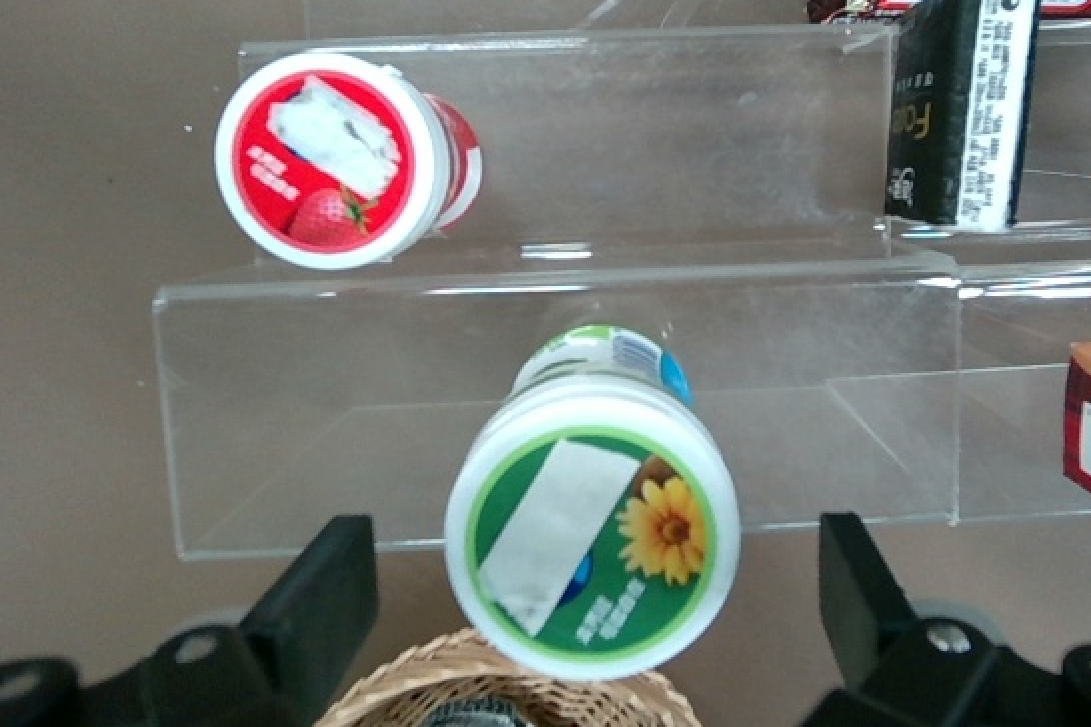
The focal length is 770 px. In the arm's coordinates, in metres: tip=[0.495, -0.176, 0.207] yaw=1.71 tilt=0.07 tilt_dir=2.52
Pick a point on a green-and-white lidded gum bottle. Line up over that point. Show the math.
Green-and-white lidded gum bottle: pixel (590, 528)
Going straight down, the gripper lands at: (600, 525)
Gap right in the image ≈ -0.002 m
Gap up in the image ≈ 0.005 m
Image right, in the arm's axes = (cos(yaw), sin(yaw)) = (cos(1.71), sin(1.71)) = (-0.139, 0.990)
Image up, in the arm's axes = (-sin(yaw), cos(yaw)) = (-0.990, -0.139)
Move = gap right × image right + gap up × image up = -0.002 × (-0.139, 0.990) + 0.005 × (-0.990, -0.139) = (-0.005, -0.003) m
Goal = tip + move = (0.495, -0.176) + (-0.005, -0.003) = (0.490, -0.179) m
Length of the move = √((-0.005)² + (-0.003)²) = 0.006 m
Lined up before moving (within 0.02 m)? 0.006 < 0.02, so yes
